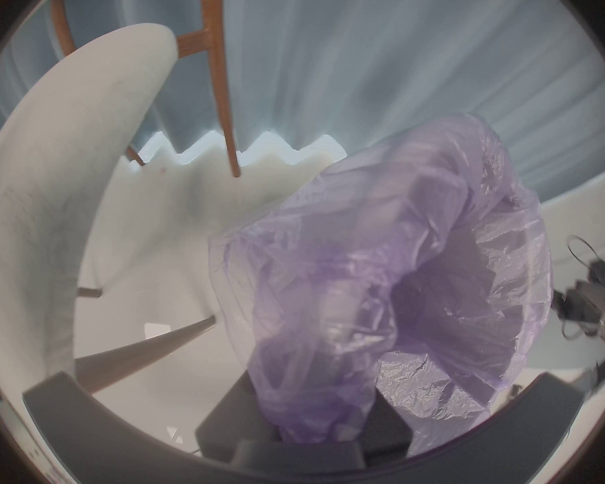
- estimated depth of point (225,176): 47.1 centimetres
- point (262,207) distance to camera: 48.7 centimetres
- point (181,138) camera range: 38.2 centimetres
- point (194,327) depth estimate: 25.5 centimetres
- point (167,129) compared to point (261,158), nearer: point (167,129)
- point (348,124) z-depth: 45.2 centimetres
